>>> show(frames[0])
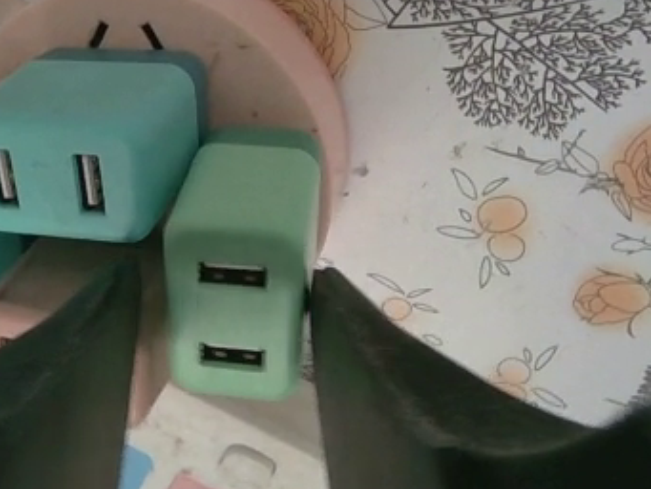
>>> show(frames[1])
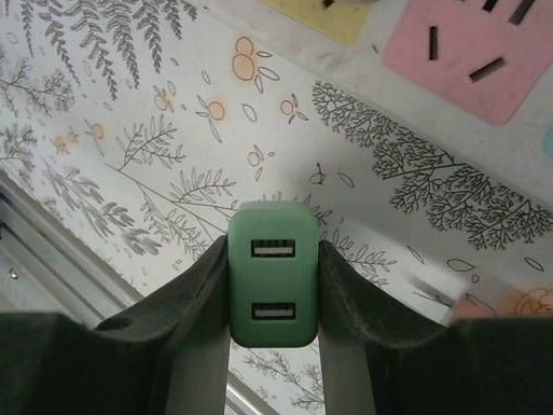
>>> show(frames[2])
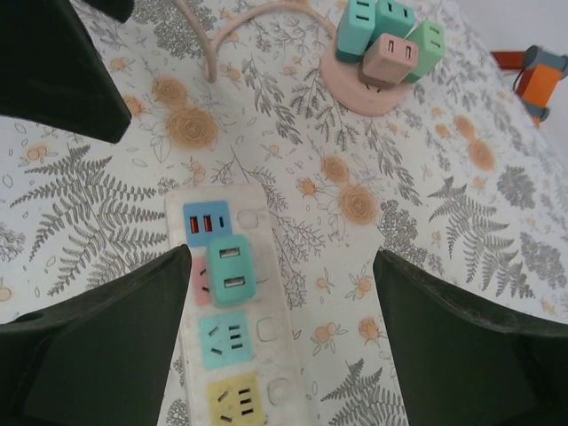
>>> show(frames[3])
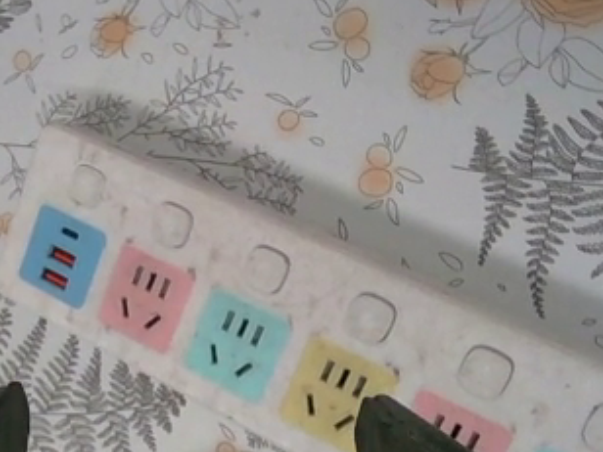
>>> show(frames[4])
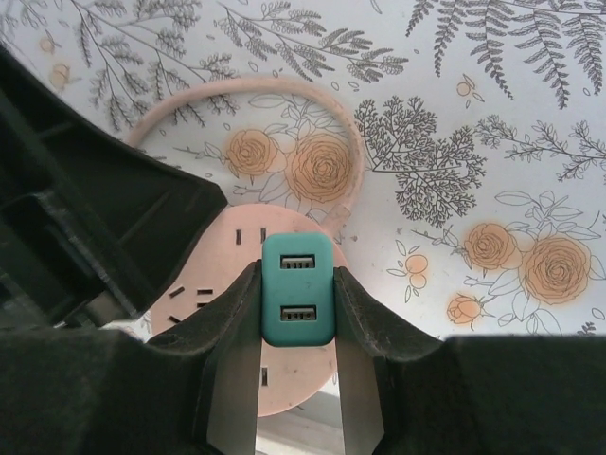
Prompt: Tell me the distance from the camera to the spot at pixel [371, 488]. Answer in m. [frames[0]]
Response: 0.085 m

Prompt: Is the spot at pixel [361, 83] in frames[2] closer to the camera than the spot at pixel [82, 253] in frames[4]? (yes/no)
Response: no

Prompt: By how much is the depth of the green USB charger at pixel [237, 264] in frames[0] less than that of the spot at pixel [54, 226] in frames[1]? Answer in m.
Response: 0.166 m

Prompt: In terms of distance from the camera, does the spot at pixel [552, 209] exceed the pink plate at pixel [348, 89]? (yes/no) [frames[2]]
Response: yes

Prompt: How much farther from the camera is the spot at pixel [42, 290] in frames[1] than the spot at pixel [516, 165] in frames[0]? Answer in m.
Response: 0.147 m

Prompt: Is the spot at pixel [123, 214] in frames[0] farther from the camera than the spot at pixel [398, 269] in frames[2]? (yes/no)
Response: yes

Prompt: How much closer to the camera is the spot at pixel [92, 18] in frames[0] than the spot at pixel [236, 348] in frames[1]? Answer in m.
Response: 0.064 m

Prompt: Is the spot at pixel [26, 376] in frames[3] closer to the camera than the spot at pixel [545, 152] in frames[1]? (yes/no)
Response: no

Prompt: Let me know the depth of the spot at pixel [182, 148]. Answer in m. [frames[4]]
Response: 0.216 m

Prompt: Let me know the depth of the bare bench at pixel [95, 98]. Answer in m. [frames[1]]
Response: 0.223 m

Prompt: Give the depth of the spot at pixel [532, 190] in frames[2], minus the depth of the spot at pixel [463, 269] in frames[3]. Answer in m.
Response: 0.138 m

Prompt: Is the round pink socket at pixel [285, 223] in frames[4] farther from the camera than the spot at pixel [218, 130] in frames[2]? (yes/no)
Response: no

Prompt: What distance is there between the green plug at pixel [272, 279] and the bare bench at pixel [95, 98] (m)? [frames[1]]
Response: 0.162 m

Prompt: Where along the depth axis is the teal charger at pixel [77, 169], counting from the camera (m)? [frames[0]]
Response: 0.134 m

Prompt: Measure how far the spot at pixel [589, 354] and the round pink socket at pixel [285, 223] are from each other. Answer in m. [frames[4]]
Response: 0.147 m

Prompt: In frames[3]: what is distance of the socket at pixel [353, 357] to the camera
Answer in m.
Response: 0.274 m

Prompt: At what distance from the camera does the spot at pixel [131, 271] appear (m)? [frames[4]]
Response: 0.122 m

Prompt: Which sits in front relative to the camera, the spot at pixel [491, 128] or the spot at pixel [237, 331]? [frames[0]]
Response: the spot at pixel [237, 331]

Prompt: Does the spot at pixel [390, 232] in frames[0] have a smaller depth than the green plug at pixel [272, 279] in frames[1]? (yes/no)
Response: no

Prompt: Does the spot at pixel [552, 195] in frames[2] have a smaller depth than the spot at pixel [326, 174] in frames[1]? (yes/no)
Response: no

